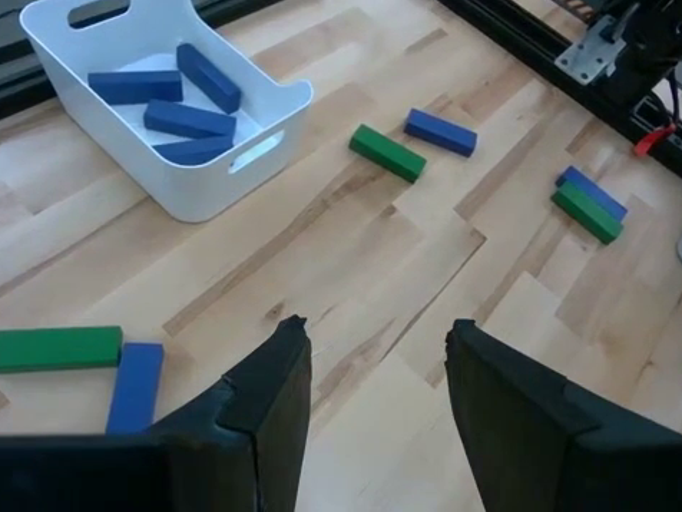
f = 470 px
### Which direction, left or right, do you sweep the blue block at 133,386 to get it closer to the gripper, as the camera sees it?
right

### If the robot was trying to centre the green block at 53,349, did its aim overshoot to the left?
no

